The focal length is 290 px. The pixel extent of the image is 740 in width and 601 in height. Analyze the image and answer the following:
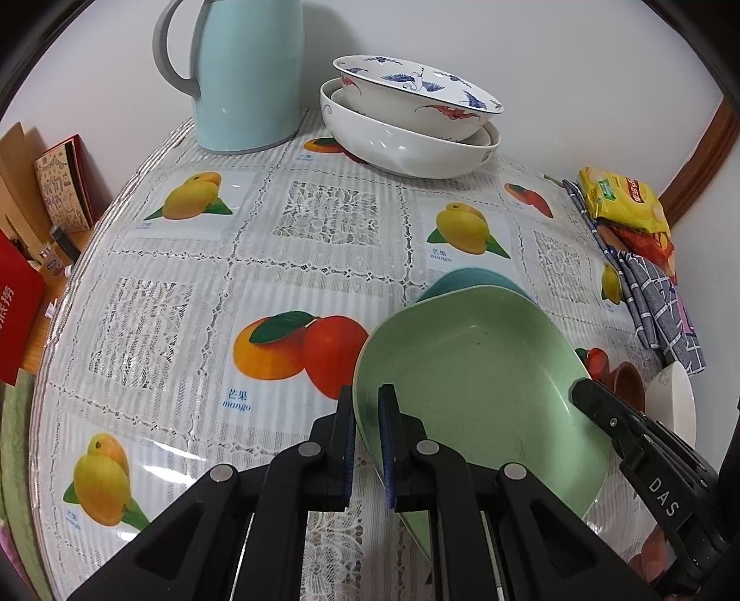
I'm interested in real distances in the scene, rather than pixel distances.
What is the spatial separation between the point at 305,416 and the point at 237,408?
3.9 centimetres

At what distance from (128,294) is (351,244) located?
17.4 centimetres

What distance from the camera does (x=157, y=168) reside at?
8.45 inches

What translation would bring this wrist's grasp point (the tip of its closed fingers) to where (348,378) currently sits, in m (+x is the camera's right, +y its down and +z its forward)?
(-0.010, -0.002, 0.031)

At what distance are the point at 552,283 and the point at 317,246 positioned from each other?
8.82 inches

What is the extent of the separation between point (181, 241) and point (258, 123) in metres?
0.150

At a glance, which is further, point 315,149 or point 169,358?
point 315,149

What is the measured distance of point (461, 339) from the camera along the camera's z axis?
0.152 m

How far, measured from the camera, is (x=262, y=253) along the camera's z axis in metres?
0.187

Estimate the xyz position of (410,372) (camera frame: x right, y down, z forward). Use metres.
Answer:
(0.022, 0.025, 0.139)

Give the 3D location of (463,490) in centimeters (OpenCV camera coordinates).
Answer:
(2.3, 4.0, 5.6)

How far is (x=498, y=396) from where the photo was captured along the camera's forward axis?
0.466 feet

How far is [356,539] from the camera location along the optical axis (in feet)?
0.399

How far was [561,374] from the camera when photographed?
14.6cm

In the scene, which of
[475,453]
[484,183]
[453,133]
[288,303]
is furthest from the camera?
[484,183]

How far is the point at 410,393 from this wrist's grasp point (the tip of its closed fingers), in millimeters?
23

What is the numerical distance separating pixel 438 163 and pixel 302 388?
208 mm

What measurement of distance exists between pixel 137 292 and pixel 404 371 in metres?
0.190

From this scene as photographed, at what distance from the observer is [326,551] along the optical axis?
4.54 inches

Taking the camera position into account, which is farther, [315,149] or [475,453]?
[315,149]

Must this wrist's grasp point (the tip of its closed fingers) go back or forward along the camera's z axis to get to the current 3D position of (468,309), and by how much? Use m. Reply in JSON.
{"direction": "forward", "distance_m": 0.020}

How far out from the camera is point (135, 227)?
0.177m

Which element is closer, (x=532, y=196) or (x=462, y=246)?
(x=462, y=246)

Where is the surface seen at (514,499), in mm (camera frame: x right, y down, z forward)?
(35, 42, 51)

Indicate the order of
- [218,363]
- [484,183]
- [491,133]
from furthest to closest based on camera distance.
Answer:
[484,183] > [491,133] > [218,363]

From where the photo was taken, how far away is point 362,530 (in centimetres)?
12.5

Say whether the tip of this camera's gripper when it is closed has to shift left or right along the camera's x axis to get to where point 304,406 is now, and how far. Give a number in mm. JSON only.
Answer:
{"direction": "left", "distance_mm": 33}
